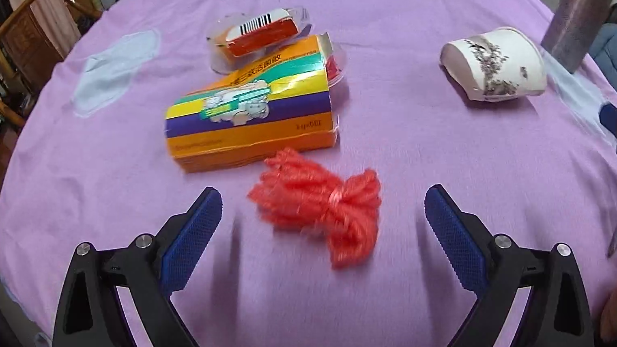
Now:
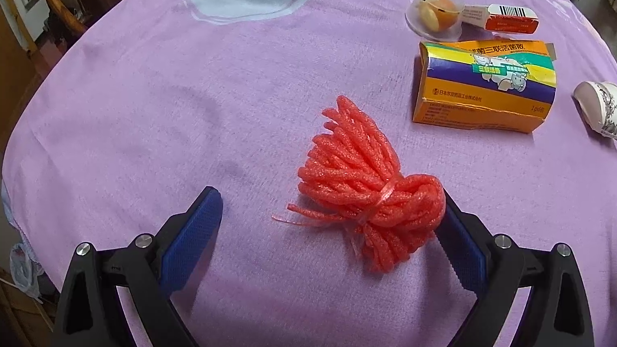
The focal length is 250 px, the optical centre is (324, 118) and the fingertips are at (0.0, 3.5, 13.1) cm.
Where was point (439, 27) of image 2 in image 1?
[230, 60]
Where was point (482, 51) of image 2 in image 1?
[237, 82]
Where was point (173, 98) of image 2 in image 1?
[65, 187]
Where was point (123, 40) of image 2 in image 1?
[39, 143]
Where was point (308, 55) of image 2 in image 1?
[129, 131]
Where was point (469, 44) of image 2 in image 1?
[230, 77]
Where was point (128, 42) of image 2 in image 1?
[42, 144]
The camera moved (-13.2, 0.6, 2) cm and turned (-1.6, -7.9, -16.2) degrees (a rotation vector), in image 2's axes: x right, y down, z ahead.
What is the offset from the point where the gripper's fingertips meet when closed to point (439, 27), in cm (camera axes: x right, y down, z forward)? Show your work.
Same point in image 1: (230, 60)
Lens distortion: too large to triangulate
Depth ~ 18.6 cm
Right of the camera ~ 9.8 cm
Down from the camera ~ -7.7 cm
Offset = (right, down, depth) - fingertips = (9.8, -7.7, 18.6) - (0.0, 3.5, 13.1) = (9.8, -11.2, 5.5) cm
Between the fingers? no
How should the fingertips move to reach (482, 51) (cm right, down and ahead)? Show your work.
Same point in image 1: (237, 82)
Lens distortion: too large to triangulate
Depth ~ 14.2 cm
Right of the camera ~ 10.9 cm
Down from the camera ~ -4.6 cm
Offset = (right, down, depth) - fingertips = (10.9, -4.6, 14.2) - (0.0, 3.5, 13.1) = (10.9, -8.1, 1.1) cm
Between the fingers? no
